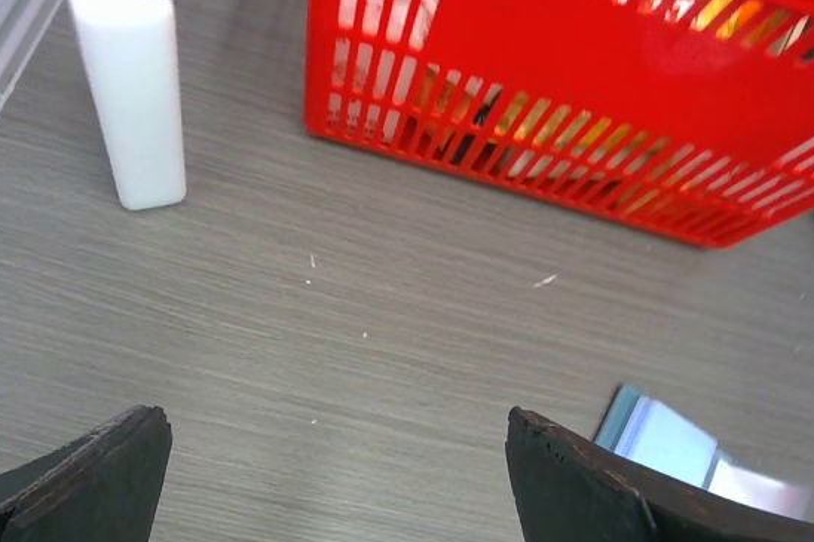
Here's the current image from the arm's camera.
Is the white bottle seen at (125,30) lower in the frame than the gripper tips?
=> No.
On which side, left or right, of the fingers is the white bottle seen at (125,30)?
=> The white bottle seen at (125,30) lies to the gripper's left.
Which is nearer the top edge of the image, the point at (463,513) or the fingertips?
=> The fingertips are nearer the top of the image than the point at (463,513).
